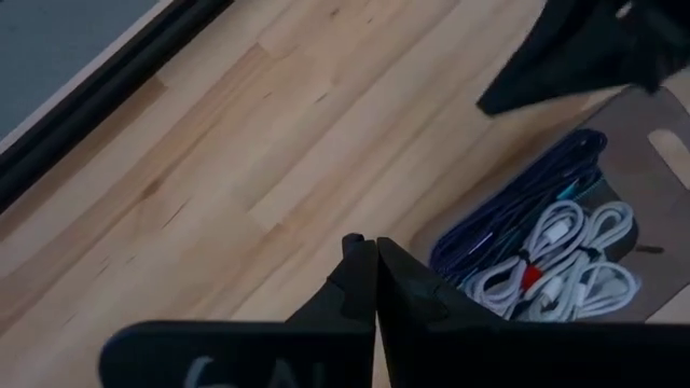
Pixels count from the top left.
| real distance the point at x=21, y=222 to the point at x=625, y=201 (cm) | 49.9 |
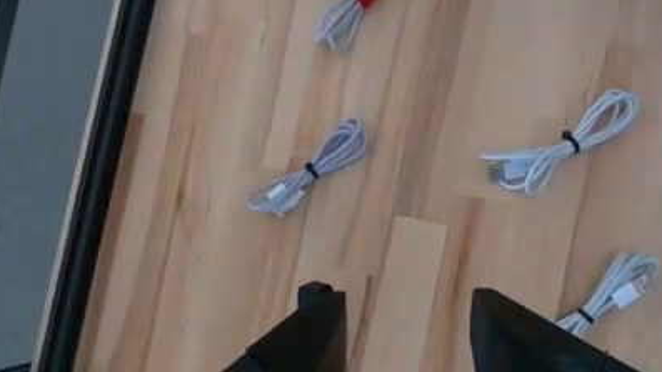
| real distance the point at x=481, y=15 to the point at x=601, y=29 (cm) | 9.3 |
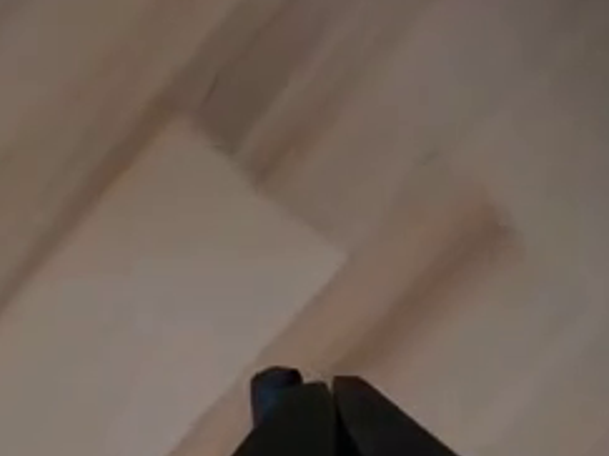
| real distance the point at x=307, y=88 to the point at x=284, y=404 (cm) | 6.8 |
